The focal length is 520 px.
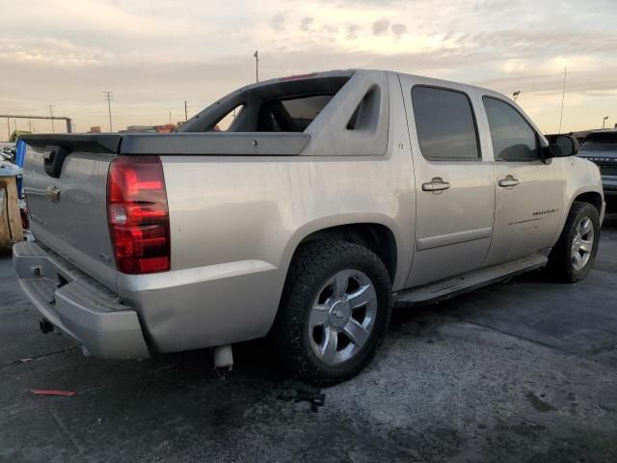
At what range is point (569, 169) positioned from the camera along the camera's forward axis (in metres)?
4.79

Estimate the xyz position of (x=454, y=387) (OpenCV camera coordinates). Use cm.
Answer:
(85, 91, 301)

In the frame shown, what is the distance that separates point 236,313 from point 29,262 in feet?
5.05

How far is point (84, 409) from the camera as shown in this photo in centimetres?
279

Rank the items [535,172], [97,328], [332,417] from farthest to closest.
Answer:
1. [535,172]
2. [332,417]
3. [97,328]

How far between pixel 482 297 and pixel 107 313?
139 inches

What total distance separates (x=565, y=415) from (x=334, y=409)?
121cm

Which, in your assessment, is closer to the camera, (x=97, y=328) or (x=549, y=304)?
(x=97, y=328)

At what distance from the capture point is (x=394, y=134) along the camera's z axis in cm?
323

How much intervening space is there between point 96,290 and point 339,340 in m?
1.45

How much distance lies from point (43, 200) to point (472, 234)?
2.89 m

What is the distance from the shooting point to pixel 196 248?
2297mm

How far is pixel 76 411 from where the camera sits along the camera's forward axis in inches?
109

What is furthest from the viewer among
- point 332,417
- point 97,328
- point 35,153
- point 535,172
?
point 535,172

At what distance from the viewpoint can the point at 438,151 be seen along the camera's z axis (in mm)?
3545

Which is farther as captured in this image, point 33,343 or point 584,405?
point 33,343

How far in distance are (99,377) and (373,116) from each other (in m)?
2.32

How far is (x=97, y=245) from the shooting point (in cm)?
245

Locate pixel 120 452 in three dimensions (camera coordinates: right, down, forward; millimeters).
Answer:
(-874, 1026, 2395)

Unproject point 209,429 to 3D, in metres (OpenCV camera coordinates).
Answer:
(-0.49, 0.99, 2.58)

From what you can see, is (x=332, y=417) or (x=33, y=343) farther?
(x=33, y=343)

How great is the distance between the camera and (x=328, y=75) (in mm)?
3527

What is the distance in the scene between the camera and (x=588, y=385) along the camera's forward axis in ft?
9.95
